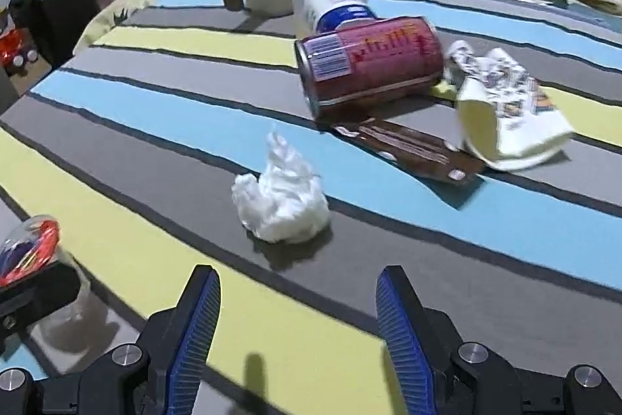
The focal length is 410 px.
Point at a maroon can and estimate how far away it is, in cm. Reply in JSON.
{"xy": [370, 63], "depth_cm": 22.3}
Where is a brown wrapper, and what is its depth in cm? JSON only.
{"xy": [410, 148], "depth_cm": 21.1}
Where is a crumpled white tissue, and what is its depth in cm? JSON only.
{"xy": [282, 195], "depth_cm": 17.2}
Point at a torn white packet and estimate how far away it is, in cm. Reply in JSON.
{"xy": [508, 122], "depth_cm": 20.9}
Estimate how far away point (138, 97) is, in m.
0.32
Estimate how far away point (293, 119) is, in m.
0.26
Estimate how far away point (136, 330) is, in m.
0.17
